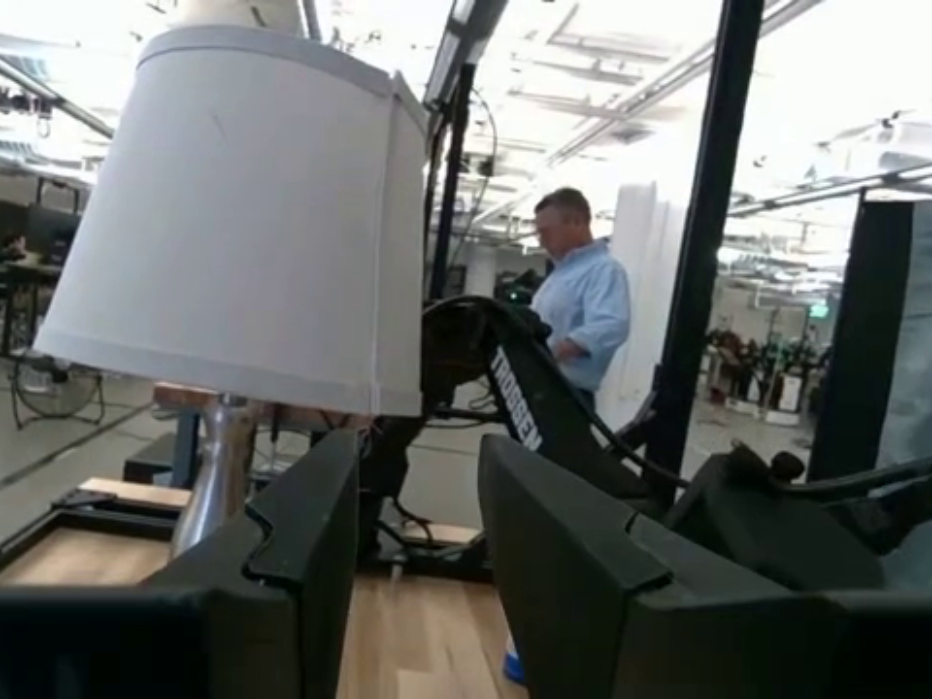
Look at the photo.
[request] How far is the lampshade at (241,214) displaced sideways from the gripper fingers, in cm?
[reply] Close to 8 centimetres to the left.
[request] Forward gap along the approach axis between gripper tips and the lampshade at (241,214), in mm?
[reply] About 241 millimetres, forward only.
